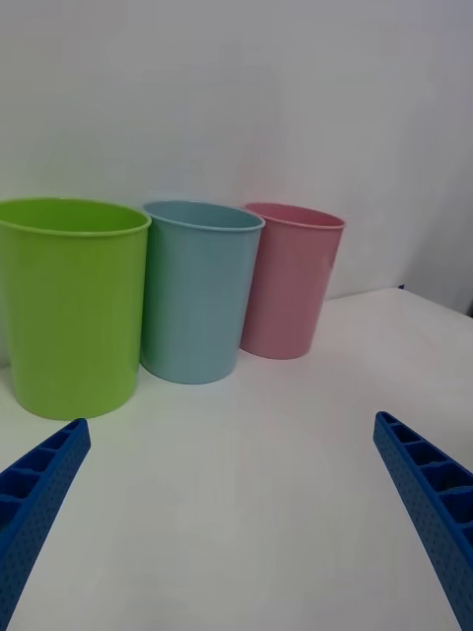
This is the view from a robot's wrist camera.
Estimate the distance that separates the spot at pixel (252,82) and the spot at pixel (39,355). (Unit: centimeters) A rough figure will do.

About 48 centimeters

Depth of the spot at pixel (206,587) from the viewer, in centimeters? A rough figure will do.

About 30 centimeters

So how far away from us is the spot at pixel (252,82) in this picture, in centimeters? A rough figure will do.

About 57 centimeters

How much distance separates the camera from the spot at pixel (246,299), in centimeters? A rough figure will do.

About 56 centimeters

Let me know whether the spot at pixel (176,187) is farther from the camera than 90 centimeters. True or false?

False

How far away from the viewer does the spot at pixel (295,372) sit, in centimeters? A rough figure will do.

About 61 centimeters

